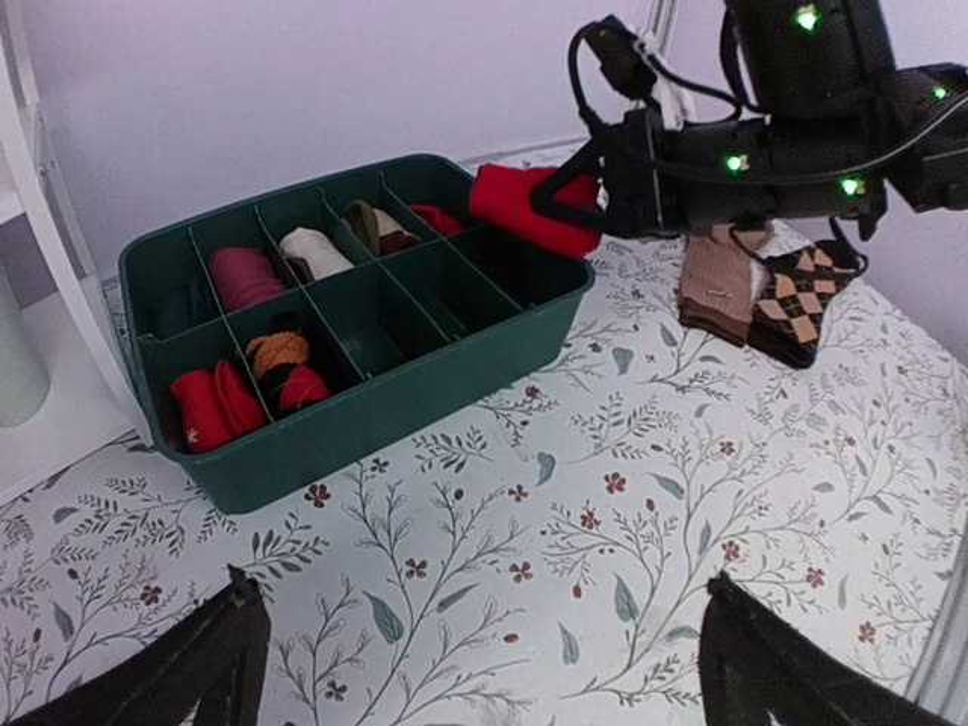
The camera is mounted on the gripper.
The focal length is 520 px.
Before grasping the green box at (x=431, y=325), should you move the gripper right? No
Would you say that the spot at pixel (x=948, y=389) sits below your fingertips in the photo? No
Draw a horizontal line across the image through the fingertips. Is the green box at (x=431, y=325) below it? No
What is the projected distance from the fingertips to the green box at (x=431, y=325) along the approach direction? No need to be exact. About 10 in
